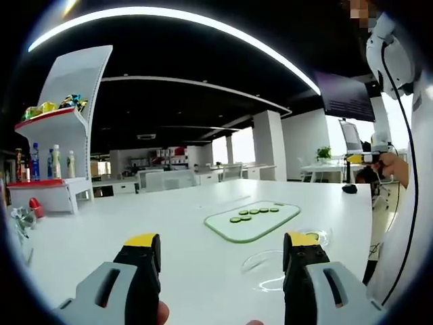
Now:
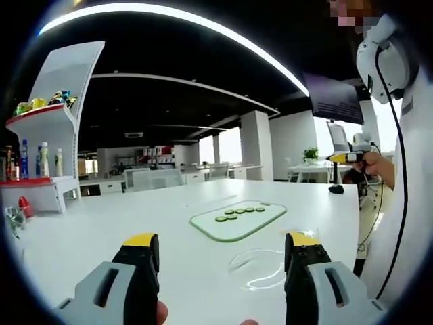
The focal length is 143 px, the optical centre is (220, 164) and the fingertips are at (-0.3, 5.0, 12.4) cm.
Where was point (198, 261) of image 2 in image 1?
[211, 261]
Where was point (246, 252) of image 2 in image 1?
[260, 253]
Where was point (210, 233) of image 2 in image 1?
[224, 234]
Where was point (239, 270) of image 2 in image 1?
[252, 271]
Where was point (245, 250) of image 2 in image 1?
[258, 252]
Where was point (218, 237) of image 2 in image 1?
[232, 238]
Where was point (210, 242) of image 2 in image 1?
[224, 243]
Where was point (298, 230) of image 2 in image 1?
[310, 231]
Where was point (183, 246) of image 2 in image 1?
[196, 247]
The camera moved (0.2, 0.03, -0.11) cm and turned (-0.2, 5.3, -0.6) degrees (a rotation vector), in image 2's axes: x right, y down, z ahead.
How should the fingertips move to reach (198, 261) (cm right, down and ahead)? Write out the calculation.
In image 1: (211, 261)
Lens distortion: too large to triangulate
Estimated depth ~ 21.6 cm
Right of the camera ~ -4.1 cm
Down from the camera ~ 17.5 cm
Offset = (right, down, depth) - fingertips = (-4.1, 17.5, 21.6) - (-0.3, 5.0, 12.4) = (-3.8, 12.5, 9.2) cm
Between the fingers? no
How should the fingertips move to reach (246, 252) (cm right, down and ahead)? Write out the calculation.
In image 1: (260, 253)
Lens distortion: too large to triangulate
Estimated depth ~ 23.6 cm
Right of the camera ~ 5.0 cm
Down from the camera ~ 16.9 cm
Offset = (right, down, depth) - fingertips = (5.0, 16.9, 23.6) - (-0.3, 5.0, 12.4) = (5.3, 11.9, 11.2) cm
Between the fingers? no
